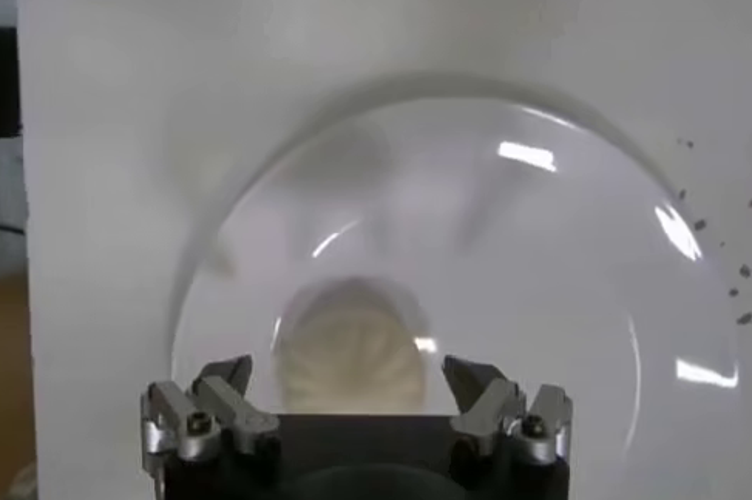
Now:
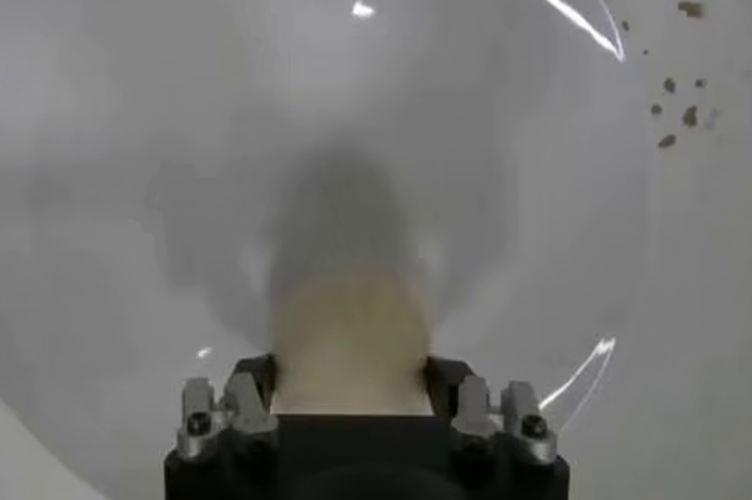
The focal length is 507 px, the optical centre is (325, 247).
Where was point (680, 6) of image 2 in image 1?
[751, 203]
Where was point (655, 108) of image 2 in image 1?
[732, 291]
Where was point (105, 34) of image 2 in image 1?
[284, 259]
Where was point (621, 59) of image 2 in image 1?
[702, 254]
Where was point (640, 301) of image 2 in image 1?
[726, 457]
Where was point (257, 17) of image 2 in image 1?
[399, 237]
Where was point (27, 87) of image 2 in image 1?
[226, 304]
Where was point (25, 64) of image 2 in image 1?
[226, 287]
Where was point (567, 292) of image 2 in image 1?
[660, 450]
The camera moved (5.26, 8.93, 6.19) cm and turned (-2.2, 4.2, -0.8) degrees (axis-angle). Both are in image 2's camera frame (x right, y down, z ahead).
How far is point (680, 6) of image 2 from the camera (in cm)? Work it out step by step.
Match in image 1: (751, 203)
Lens distortion: small
Corrected for the turn = (751, 203) rotated by (2.2, -4.2, 0.8) degrees = (693, 192)
Parallax in y = 192 − 6 = 186 px
Pixels from centre = 192 − 247 = -55 px
Depth = (focal length × move down − pixels from centre × move ahead) / parallax = (507 × 8.93 − (-55) × 6.19) / 186 = (4527.51 − (-340.45)) / 186 = 4867.96 / 186 = 26.2 cm
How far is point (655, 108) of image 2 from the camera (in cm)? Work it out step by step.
Match in image 1: (732, 291)
Lens distortion: small
Corrected for the turn = (732, 291) rotated by (2.2, -4.2, 0.8) degrees = (673, 275)
Parallax in y = 275 − 108 = 167 px
Pixels from centre = 275 − 247 = 28 px
Depth = (focal length × move down − pixels from centre × move ahead) / parallax = (507 × 8.93 − 28 × 6.19) / 167 = (4527.51 − 173.32) / 167 = 4354.19 / 167 = 26.1 cm
